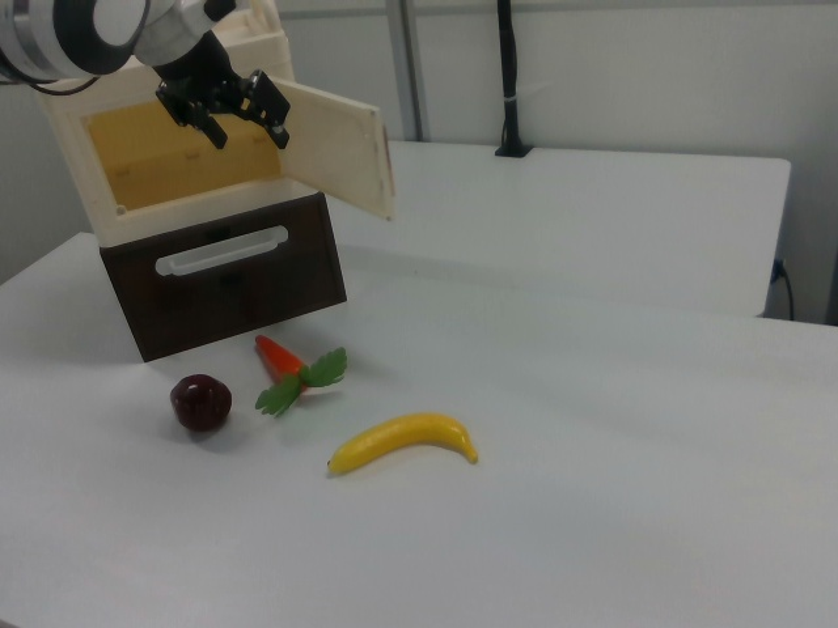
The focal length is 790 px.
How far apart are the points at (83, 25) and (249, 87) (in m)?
0.212
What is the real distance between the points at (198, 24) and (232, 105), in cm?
10.9
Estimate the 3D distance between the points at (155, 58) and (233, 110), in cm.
11.2
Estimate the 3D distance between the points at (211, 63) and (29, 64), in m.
0.190
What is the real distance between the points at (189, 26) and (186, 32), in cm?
0.6
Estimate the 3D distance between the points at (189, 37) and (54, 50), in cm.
15.4
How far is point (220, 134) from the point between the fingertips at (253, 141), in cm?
4.6
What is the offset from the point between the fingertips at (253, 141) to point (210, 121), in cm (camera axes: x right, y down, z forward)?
-5.1, -2.3, -0.9
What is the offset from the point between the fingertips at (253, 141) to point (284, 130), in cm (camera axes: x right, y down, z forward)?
4.5, -0.6, -3.8
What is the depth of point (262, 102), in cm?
88.0
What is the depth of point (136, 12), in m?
0.718
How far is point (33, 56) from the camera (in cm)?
70.0
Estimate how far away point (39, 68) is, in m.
0.713
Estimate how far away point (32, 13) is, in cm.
67.6
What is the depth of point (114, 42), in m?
0.703
